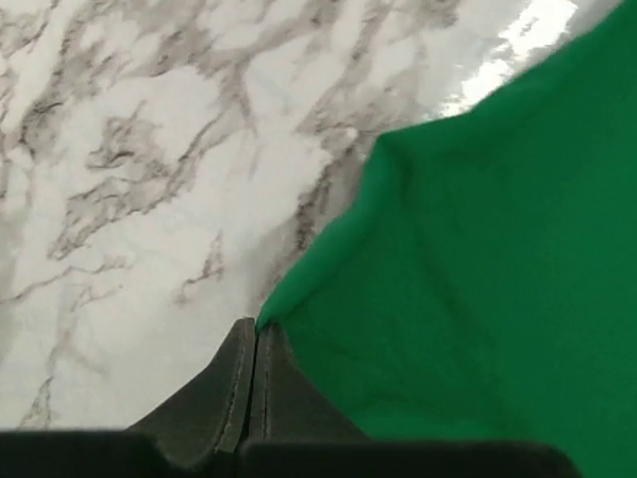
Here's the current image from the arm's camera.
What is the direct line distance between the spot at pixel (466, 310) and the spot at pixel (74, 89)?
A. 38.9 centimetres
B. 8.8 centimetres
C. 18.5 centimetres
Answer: C. 18.5 centimetres
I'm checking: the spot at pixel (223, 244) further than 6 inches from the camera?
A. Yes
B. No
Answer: A. Yes
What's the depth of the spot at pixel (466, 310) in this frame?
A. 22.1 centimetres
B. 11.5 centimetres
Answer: A. 22.1 centimetres
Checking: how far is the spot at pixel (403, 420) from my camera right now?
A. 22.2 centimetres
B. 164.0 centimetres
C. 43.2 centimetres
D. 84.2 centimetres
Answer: A. 22.2 centimetres
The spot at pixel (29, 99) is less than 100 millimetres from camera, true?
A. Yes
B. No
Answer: B. No
